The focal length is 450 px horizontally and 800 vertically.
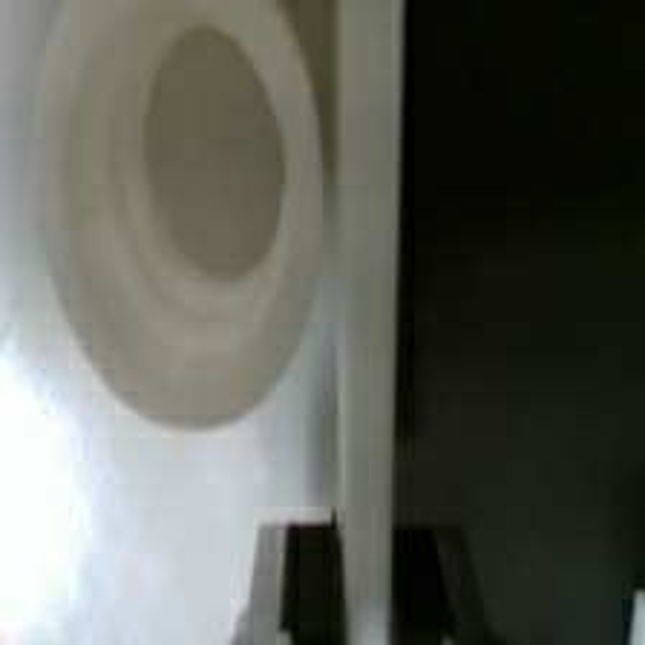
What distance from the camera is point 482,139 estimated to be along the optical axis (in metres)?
0.09

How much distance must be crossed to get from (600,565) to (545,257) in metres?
0.05

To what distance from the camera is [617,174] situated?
0.289 ft

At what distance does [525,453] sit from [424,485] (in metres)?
0.02

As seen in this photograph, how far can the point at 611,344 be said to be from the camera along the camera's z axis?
0.10m

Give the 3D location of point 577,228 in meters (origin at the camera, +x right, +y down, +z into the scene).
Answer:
(0.049, -0.010, 0.090)

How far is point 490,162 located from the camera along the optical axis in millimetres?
86

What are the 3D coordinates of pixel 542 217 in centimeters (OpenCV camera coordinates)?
(4.2, -1.1, 8.9)

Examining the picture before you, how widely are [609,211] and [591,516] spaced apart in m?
0.04

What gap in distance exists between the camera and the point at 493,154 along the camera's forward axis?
0.09m

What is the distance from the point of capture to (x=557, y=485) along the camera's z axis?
0.336 feet

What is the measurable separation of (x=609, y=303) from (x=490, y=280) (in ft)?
0.08

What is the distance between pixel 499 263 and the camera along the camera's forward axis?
0.09 m

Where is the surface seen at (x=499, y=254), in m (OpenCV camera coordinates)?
(0.034, -0.007, 0.090)

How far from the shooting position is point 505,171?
8.7 centimetres

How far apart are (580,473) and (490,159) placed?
4.7 centimetres

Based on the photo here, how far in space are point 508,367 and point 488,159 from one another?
1.01 inches

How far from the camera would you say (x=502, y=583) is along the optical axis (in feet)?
0.35
